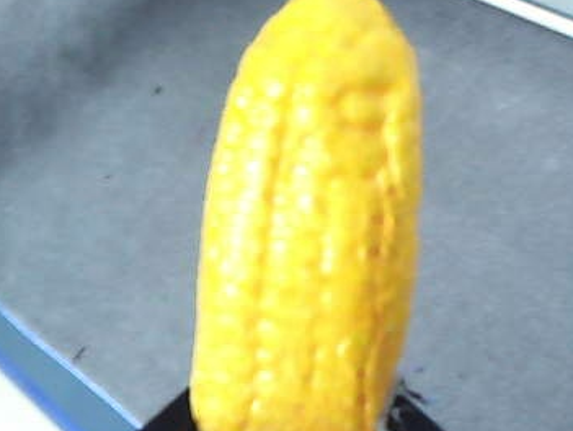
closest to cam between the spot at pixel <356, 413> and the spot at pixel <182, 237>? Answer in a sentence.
From the camera's viewpoint, the closer of the spot at pixel <356, 413> and the spot at pixel <182, 237> is the spot at pixel <356, 413>.

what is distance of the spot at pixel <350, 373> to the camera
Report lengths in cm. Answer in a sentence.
In this image, the depth of the spot at pixel <350, 373> is roughly 10.5 cm.

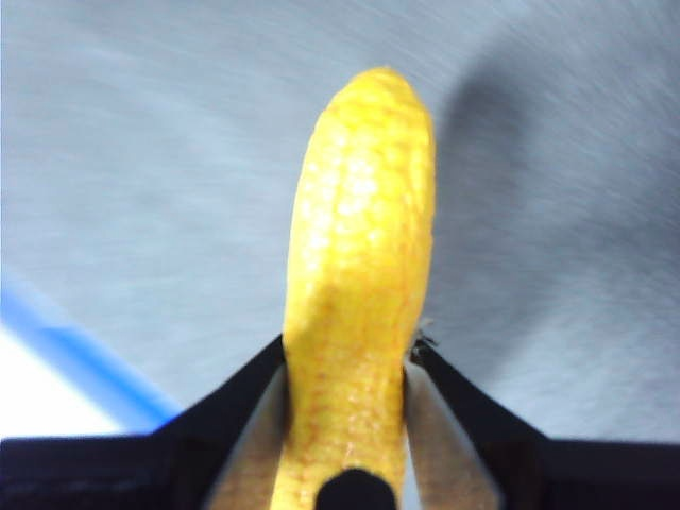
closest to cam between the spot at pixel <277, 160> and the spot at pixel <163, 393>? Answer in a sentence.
From the camera's viewpoint, the closer of the spot at pixel <277, 160> and the spot at pixel <163, 393> is the spot at pixel <277, 160>.

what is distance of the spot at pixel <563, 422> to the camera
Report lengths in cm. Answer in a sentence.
In this image, the depth of the spot at pixel <563, 422> is roughly 19.0 cm.

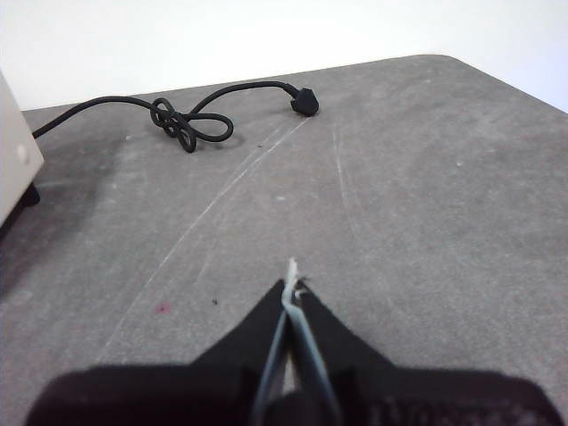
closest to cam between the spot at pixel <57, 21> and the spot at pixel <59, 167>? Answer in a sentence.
From the camera's viewpoint, the closer of the spot at pixel <57, 21> and the spot at pixel <59, 167> is the spot at pixel <59, 167>.

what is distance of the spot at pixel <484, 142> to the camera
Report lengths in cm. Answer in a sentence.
In this image, the depth of the spot at pixel <484, 142> is roughly 44.2 cm.

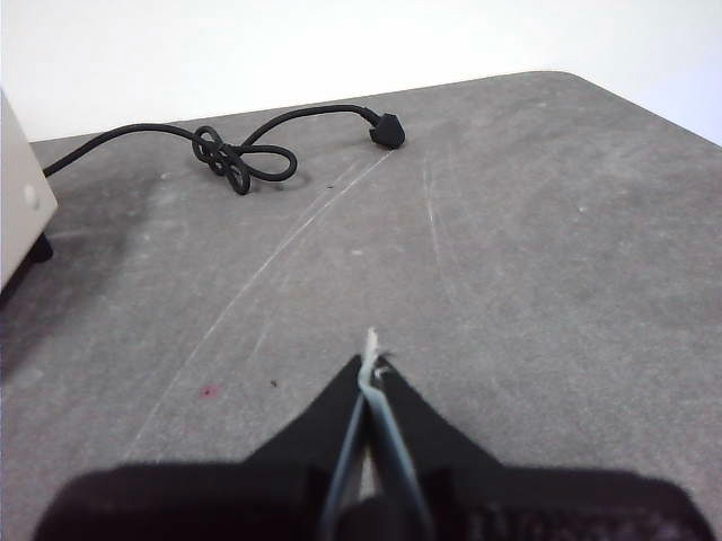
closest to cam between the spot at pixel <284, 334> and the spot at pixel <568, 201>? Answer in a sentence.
From the camera's viewpoint, the closer of the spot at pixel <284, 334> and the spot at pixel <568, 201> is the spot at pixel <284, 334>.

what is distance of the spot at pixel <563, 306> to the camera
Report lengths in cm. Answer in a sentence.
In this image, the depth of the spot at pixel <563, 306> is roughly 31.9 cm.

